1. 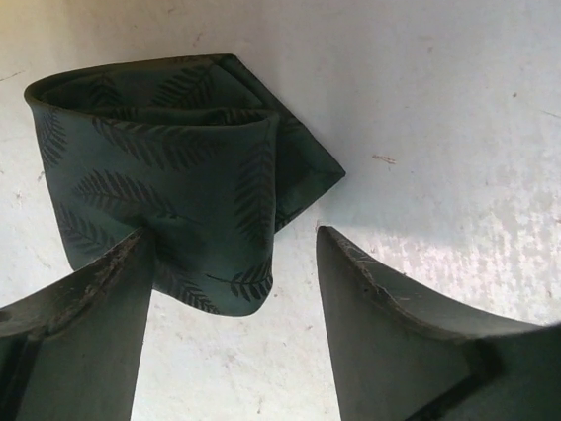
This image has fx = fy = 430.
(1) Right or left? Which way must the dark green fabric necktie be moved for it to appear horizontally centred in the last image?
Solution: right
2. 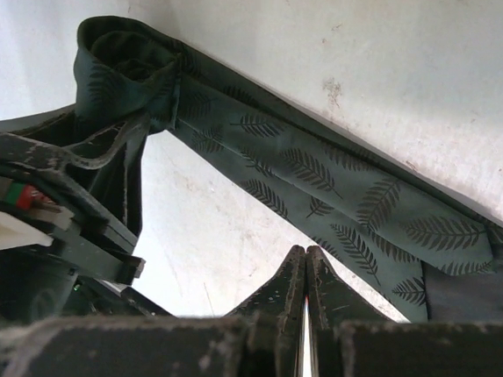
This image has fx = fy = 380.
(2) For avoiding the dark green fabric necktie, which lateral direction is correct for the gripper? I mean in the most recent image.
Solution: left
